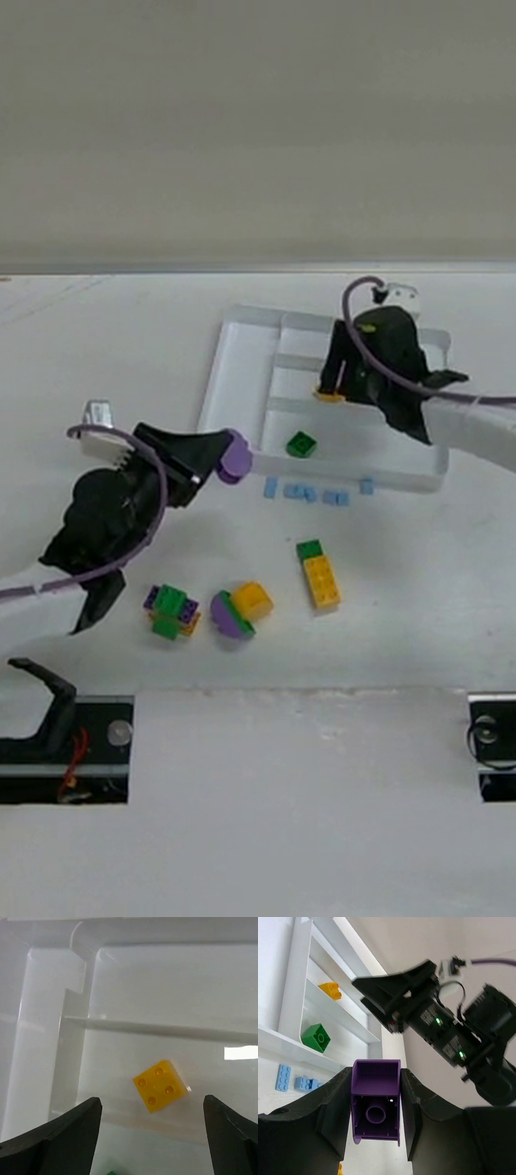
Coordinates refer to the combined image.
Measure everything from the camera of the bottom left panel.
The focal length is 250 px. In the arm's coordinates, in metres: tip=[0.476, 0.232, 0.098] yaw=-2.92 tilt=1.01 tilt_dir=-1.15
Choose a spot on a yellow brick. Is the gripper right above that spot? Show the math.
Yellow brick: pixel (158, 1085)
Going straight down, the gripper lands at: (170, 1100)
Gap right in the picture ≈ -0.009 m
Gap up in the picture ≈ 0.011 m
Picture right, in the arm's axes = (cos(yaw), sin(yaw)) = (cos(-2.92), sin(-2.92)) = (-0.976, -0.220)
Picture up, in the arm's axes = (-sin(yaw), cos(yaw)) = (0.220, -0.976)
Move = gap right * picture right + gap up * picture up = -0.009 * (-0.976, -0.220) + 0.011 * (0.220, -0.976) = (0.011, -0.009) m
Goal = tip + move = (0.476, 0.232) + (0.011, -0.009) = (0.487, 0.223) m
Length of the move = sqrt(0.011^2 + (-0.009)^2) = 0.014 m
Lined up (within 0.02 m)? 0.014 < 0.02, so yes
